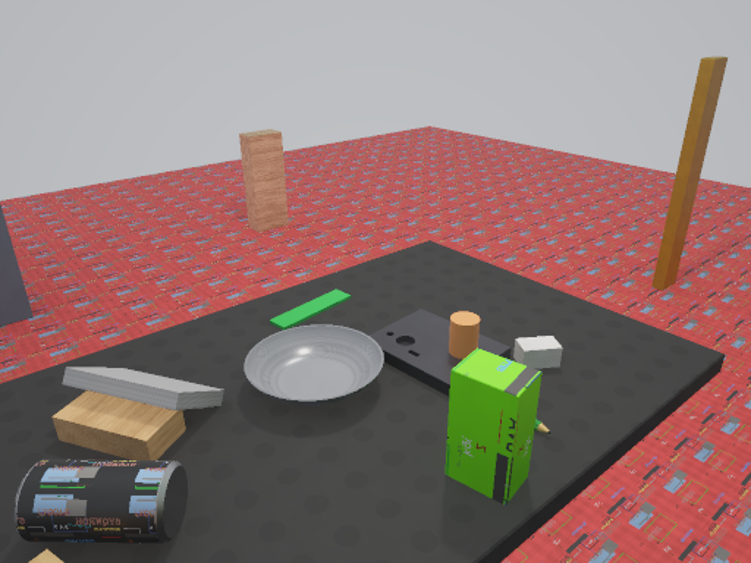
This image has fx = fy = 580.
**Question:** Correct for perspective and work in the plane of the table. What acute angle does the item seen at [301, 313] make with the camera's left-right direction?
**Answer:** about 48°

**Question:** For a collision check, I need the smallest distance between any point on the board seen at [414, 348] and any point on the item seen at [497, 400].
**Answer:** about 8.6 centimetres

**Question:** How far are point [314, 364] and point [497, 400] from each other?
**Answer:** about 30.4 centimetres

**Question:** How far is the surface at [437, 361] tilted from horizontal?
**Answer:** about 0°

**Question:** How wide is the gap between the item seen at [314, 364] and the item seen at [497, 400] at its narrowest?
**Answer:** about 12.5 centimetres

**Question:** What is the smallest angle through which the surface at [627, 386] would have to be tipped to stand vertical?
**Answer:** about 90°

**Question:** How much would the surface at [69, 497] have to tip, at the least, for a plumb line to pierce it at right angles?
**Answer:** about 41°

